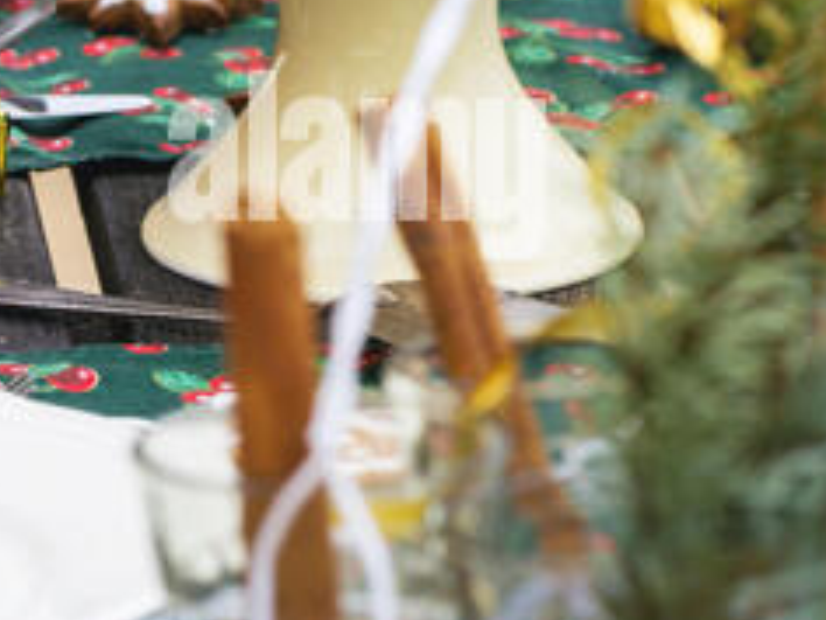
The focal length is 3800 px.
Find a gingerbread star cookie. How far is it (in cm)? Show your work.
Location: (159, 1)
Edges: (61, 1), (260, 1)
Size in the image = 260 - 61 = 199 px
True size ≈ 7.1 cm
Depth = focal length * true size / size in the image = 3800 * 7.1 / 199 = 135.6 cm
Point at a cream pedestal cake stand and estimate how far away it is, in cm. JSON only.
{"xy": [372, 26], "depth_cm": 117.5}
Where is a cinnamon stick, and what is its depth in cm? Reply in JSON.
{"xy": [302, 551], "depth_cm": 75.0}
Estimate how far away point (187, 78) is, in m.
1.30
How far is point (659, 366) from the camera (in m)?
0.74
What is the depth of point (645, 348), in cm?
74.6
